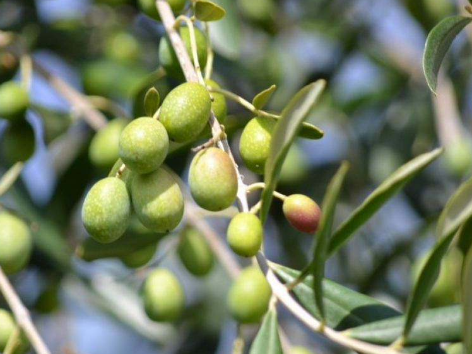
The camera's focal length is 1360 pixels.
Q: Where along the depth axis is the unripe olive at column 157, row 200, counting from the camera, in m?
A: 0.424
Q: Please tell me the depth of the dark green leaf at column 326, row 233 as seen from the camera. [m]
A: 0.410
Q: Can I get the width of the unripe olive at column 157, row 200, in m?
A: 0.016
Q: Give an estimate of the overall length of the dark green leaf at column 326, row 233. [m]
A: 0.047
